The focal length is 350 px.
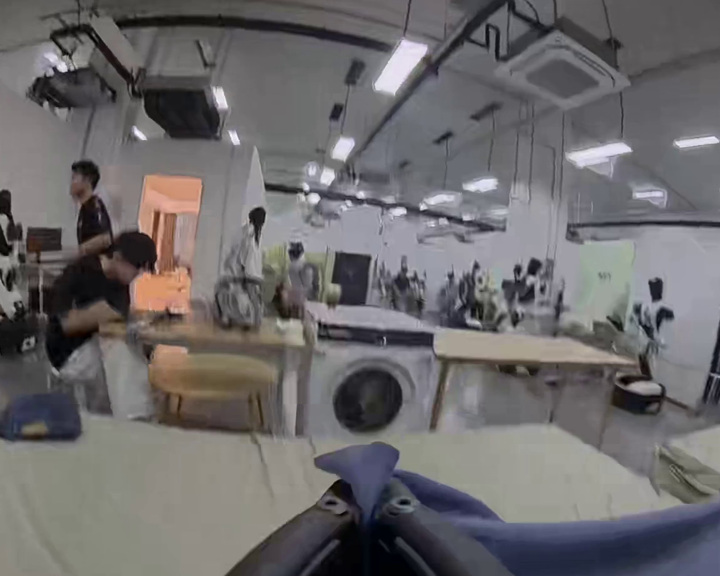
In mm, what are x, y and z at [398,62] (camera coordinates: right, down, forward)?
(420, -2546, 3493)

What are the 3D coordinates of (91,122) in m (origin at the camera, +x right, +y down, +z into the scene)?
(-4.497, -2.938, 4.520)

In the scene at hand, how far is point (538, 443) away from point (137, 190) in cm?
686.4

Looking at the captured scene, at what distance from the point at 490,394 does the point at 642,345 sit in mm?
1965

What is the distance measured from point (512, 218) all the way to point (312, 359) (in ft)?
21.607

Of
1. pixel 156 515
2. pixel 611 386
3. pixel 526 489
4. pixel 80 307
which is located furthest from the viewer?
pixel 611 386

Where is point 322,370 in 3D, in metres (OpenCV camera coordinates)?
(-0.168, 0.369, 1.562)

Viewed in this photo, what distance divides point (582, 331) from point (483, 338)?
3160 millimetres

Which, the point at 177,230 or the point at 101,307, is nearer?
the point at 101,307

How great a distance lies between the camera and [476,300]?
7.100 m

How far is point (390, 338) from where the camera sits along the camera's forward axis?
1625 millimetres

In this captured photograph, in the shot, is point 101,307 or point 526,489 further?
point 101,307

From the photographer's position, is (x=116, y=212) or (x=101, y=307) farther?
(x=116, y=212)

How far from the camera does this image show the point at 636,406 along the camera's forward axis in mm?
3034

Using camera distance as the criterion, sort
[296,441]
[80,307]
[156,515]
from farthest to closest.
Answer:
[80,307]
[296,441]
[156,515]

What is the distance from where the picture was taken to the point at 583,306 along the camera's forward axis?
4.861m

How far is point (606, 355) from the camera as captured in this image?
2.229 metres

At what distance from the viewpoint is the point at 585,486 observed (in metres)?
0.806

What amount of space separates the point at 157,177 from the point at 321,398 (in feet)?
19.537

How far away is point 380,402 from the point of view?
5.493 ft

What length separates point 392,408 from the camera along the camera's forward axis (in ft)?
5.547

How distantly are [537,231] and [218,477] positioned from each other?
716.0cm

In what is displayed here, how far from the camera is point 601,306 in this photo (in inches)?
176.25
